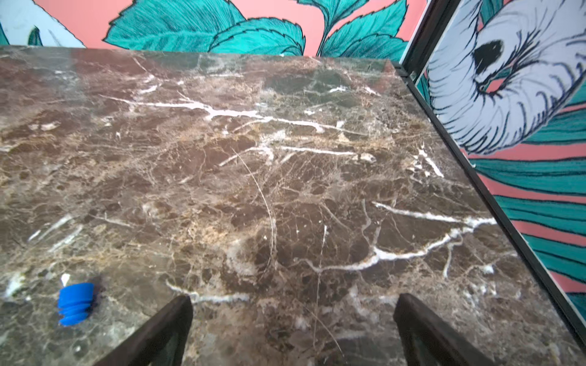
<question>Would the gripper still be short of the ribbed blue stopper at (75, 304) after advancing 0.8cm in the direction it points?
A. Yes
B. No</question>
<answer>A</answer>
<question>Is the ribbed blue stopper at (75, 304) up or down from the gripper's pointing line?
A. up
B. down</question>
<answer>B</answer>
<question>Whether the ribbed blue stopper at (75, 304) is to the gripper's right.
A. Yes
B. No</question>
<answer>B</answer>
